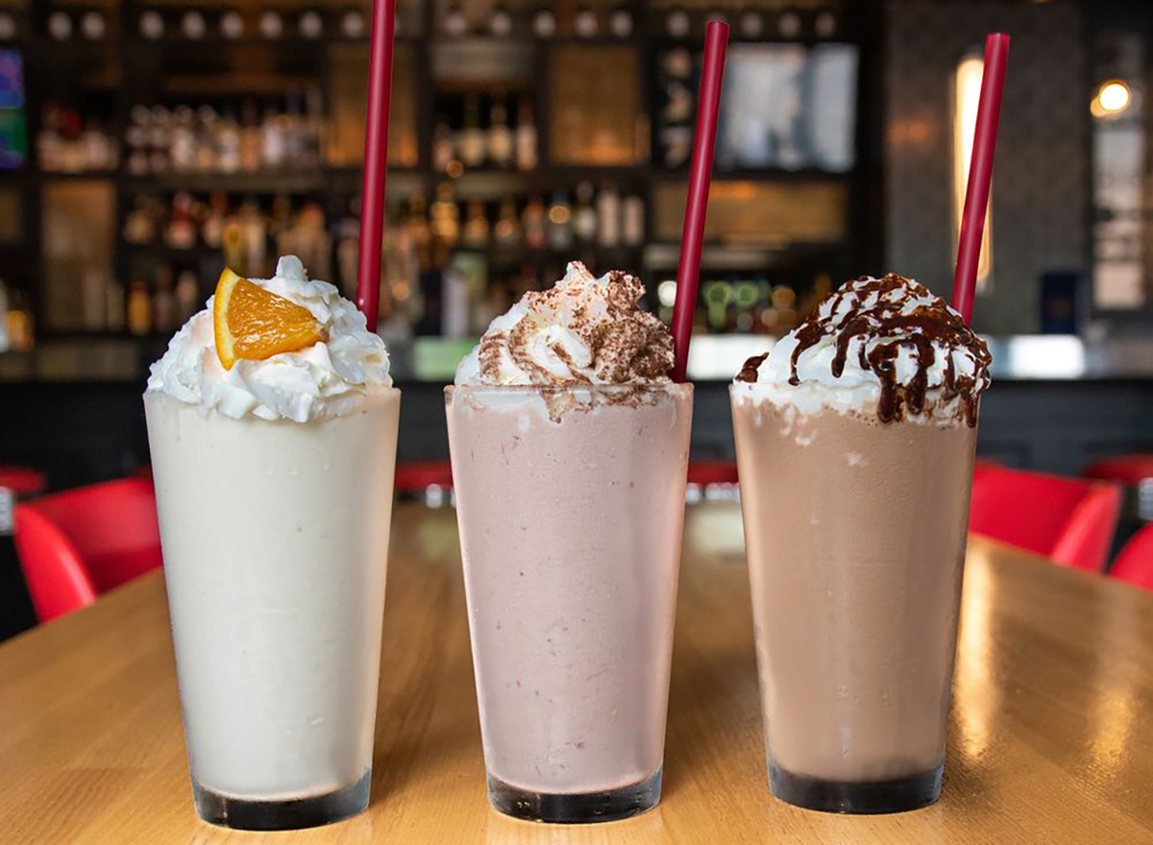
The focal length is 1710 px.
The distance from the camera to the red straw at pixel 697,194 is 63.9 cm.
The segment joining the milkshake at pixel 278,547 and the whipped cream swirl at pixel 880,354 has a length of 21.9 cm.
The depth of the milkshake at pixel 278,547 is 59.3 cm.
Measured from the camera, the whipped cream swirl at pixel 880,354 is 59.1 cm away.
The distance from the red straw at pixel 697,194 to the orange slice garnish at pixel 257,322 is 17.0 cm.
The distance between the lens and the orange slice garnish at pixel 257,322 is 59.6 cm.
From the lens, pixel 670,396 is about 60.1 cm away.
The vector from pixel 801,644 to pixel 670,396 has a length of 10.1 cm.
